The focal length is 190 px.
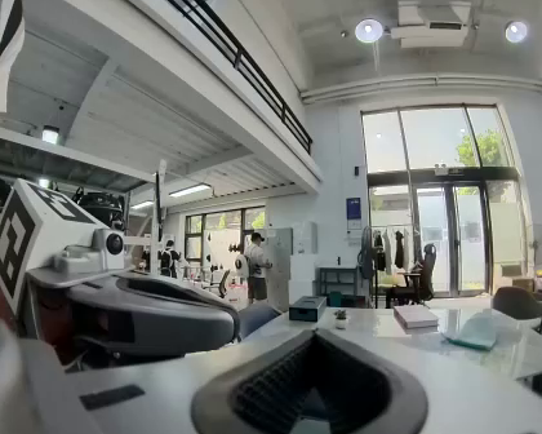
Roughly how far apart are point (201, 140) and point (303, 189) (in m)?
2.186

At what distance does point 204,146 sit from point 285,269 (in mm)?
2606

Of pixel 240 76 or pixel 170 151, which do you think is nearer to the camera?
pixel 240 76

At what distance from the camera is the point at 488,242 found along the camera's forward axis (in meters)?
2.284

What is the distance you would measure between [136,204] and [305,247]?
14.554ft

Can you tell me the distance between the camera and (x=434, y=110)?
3.219m

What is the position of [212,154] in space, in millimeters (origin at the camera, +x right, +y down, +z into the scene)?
(-955, -997, 3108)

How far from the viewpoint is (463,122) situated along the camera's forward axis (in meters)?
2.813

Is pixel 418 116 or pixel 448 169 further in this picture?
pixel 418 116

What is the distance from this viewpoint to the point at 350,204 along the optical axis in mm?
3709

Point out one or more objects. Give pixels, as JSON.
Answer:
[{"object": "pouch", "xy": [489, 332]}]

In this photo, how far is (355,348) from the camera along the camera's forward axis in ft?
0.236

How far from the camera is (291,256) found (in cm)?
368.6

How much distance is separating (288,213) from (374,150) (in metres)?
2.426

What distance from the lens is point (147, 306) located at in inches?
3.69

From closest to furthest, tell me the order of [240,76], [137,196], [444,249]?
1. [240,76]
2. [444,249]
3. [137,196]

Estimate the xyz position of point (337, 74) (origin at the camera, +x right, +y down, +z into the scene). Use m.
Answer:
(1.426, -3.476, 3.948)

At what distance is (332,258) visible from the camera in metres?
3.700
